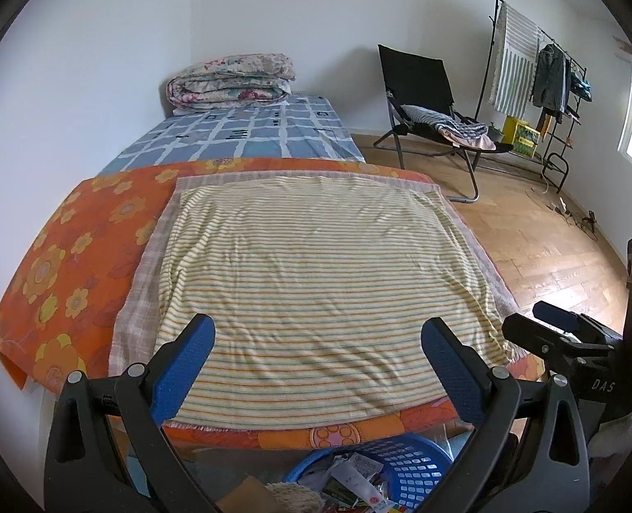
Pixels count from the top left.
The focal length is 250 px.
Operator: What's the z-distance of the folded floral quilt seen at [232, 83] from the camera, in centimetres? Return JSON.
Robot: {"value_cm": 109.0}
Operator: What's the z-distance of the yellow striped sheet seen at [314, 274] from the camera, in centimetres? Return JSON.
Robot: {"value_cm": 36.4}
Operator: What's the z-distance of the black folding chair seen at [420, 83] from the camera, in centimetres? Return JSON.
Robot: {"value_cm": 128.3}
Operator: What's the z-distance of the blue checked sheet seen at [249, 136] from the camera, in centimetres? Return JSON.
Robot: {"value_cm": 84.0}
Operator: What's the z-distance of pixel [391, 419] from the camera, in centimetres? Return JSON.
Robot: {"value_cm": 23.5}
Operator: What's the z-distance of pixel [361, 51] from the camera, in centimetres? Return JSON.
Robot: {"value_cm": 133.6}
